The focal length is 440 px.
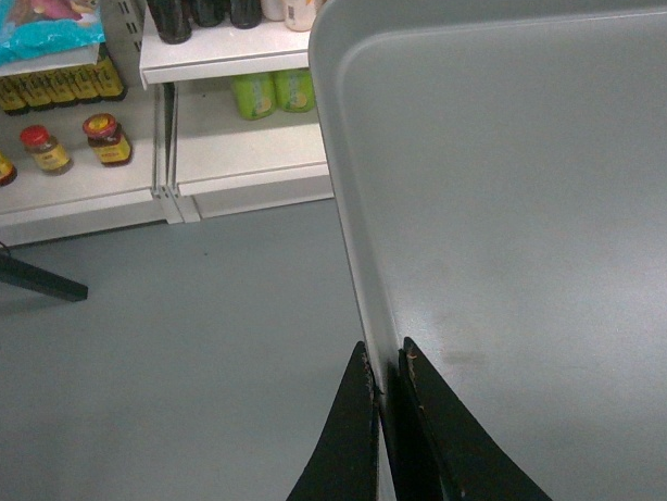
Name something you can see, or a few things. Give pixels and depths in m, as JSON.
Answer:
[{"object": "tray", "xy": [530, 205], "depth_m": 0.120}, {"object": "black leg", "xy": [30, 279], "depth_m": 0.875}]

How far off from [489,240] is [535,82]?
6.4cm

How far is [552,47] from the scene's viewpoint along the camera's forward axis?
14.8 centimetres

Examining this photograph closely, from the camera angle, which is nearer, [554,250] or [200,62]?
[554,250]

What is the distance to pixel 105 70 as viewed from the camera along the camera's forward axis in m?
1.128

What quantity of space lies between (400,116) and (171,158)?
1.046 meters

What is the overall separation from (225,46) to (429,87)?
0.861 m

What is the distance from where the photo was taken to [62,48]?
76.5 centimetres

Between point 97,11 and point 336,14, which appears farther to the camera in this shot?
point 97,11

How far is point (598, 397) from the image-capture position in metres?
0.098

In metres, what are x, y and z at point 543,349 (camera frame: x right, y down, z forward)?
(0.050, 0.024, 0.103)

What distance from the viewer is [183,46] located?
88.5 cm

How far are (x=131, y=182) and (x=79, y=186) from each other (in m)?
0.119

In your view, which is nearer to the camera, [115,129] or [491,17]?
[491,17]

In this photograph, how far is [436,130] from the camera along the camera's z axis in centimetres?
13.3

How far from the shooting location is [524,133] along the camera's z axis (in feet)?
0.433

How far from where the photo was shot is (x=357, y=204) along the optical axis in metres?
0.116

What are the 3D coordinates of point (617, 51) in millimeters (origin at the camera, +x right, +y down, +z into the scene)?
(97, -68, 148)
